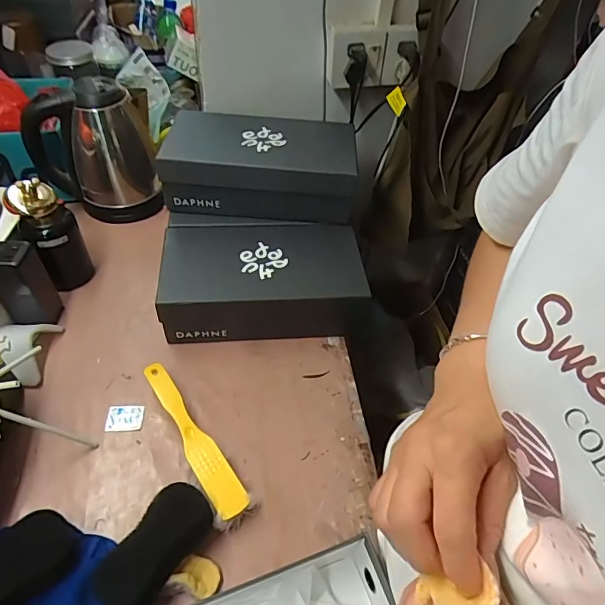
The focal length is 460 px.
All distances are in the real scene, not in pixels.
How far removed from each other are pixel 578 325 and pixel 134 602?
45.3cm

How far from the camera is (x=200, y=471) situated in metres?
0.527

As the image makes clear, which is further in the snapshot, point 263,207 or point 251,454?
point 263,207

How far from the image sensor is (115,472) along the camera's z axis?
0.549 metres

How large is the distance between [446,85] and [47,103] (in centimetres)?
65.6

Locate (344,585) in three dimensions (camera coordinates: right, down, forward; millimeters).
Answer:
(45, 301, 486)

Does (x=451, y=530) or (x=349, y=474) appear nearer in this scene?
(x=451, y=530)

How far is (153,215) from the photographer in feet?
2.815

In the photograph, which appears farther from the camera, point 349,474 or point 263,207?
point 263,207

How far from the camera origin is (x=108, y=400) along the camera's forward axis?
612 millimetres

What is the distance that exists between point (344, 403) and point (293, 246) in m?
0.249

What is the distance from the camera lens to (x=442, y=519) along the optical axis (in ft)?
0.776

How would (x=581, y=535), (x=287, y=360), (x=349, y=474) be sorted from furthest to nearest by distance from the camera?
(x=287, y=360), (x=349, y=474), (x=581, y=535)

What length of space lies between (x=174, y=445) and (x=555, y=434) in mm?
477

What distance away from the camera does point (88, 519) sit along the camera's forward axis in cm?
51.0

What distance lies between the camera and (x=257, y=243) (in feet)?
2.274

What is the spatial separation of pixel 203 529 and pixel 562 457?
0.382 m

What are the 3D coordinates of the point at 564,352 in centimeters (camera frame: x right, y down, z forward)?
(12.2, 2.3, 21.4)

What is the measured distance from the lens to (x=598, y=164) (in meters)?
0.220

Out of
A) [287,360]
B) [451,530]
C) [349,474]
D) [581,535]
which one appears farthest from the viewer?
[287,360]

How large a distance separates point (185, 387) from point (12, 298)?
0.271 metres

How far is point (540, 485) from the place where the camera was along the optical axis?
0.223 metres

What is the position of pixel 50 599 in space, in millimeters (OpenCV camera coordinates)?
(-247, 291, 447)
